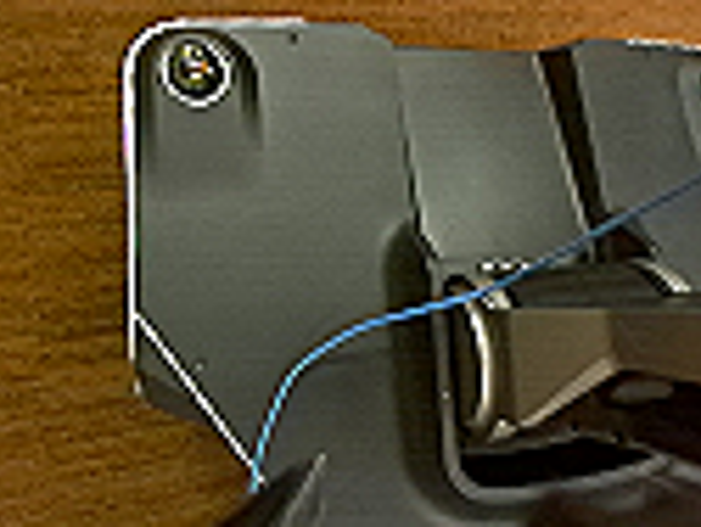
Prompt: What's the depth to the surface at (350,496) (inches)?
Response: ~15.1 in

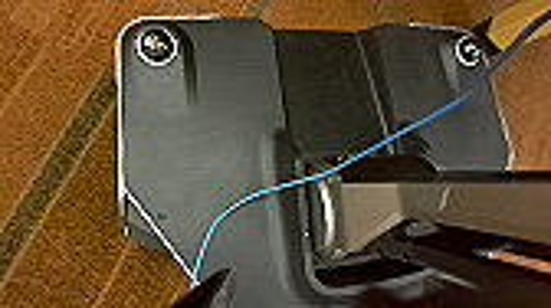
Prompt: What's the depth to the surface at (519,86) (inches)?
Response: ~38.3 in

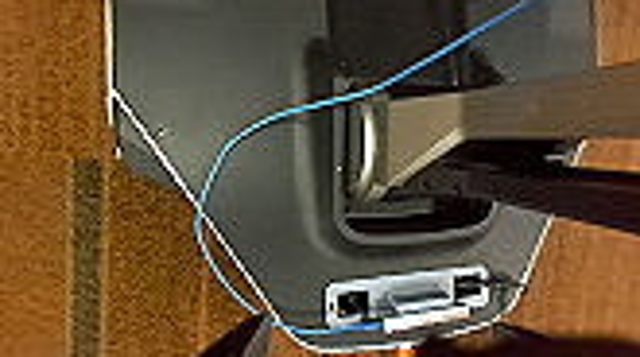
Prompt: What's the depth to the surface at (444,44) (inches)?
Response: ~18.7 in

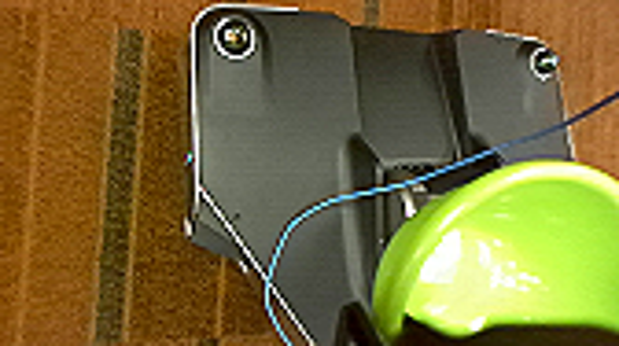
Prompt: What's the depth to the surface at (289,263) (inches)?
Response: ~15.6 in

